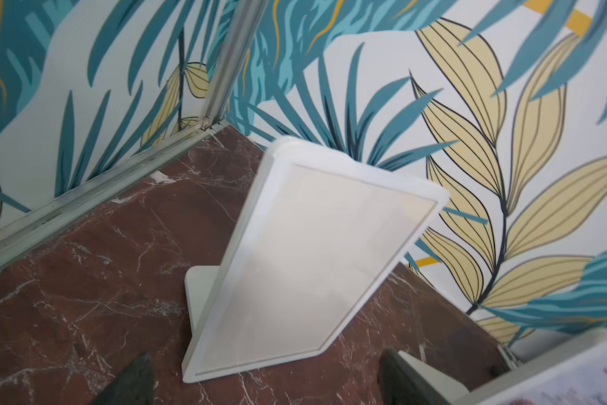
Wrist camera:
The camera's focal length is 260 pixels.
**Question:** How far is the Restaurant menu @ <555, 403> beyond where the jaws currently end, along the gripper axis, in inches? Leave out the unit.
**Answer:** 3

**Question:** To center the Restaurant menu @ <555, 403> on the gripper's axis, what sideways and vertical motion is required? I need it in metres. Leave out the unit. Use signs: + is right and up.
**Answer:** (0.25, -0.16)

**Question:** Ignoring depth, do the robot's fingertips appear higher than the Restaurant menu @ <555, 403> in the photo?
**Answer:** yes

